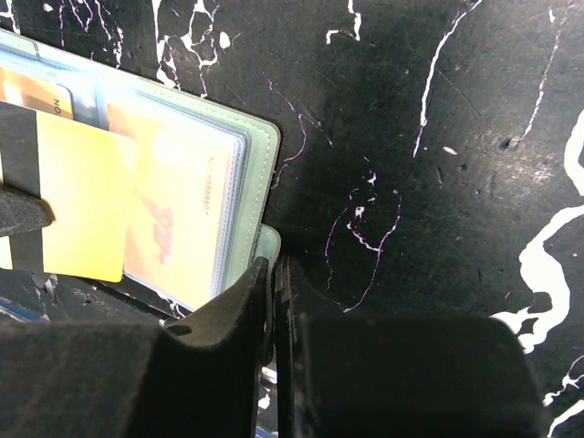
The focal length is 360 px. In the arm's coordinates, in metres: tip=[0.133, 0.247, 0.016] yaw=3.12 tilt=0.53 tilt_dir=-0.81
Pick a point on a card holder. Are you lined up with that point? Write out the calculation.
Card holder: pixel (96, 86)
Going straight down, the gripper lands at: (273, 262)
Error right in the picture ≈ -0.068 m
Error up in the picture ≈ 0.066 m
Picture right, in the arm's axes = (cos(yaw), sin(yaw)) = (cos(3.12), sin(3.12)) = (-1.000, 0.022)
Picture up, in the arm's axes = (-sin(yaw), cos(yaw)) = (-0.022, -1.000)
Move = error right · picture right + error up · picture up = -0.068 · (-1.000, 0.022) + 0.066 · (-0.022, -1.000) = (0.067, -0.067) m
Goal = tip + move = (0.133, 0.247) + (0.067, -0.067) = (0.200, 0.180) m
Distance to move = √(0.067² + (-0.067)²) = 0.095 m
Lined up (within 0.02 m)? 0.095 ≥ 0.02, so no
